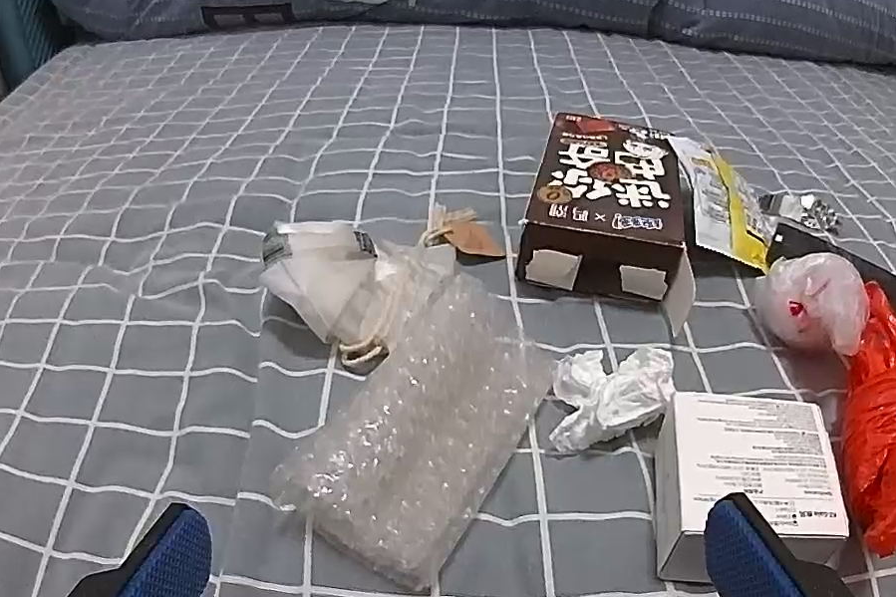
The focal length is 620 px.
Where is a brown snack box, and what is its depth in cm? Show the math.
Position in the image: (607, 211)
Edge pixels: (533, 191), (686, 233)
Size in the image = sqrt((686 - 533)^2 + (233 - 191)^2) = 159 px
Real size: about 9.2 cm
Distance from the camera = focal length * real size / size in the image = 620 * 9.2 / 159 = 35.9 cm
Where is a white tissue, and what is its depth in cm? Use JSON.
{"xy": [629, 396], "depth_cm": 26.5}
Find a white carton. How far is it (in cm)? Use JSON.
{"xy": [767, 450], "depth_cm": 22.1}
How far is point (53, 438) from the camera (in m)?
0.271
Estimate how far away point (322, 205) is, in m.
0.424
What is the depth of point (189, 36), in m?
0.833
